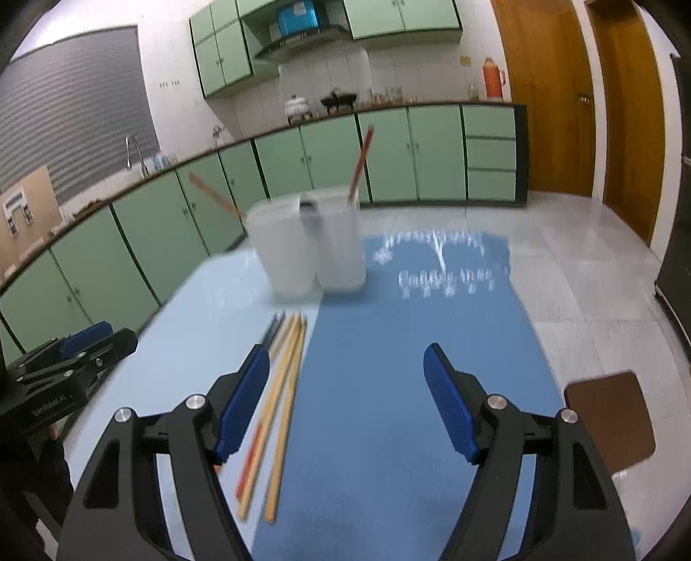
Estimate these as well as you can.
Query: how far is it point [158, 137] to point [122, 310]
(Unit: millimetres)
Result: Approx. 1491 mm
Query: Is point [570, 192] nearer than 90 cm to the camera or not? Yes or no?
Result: No
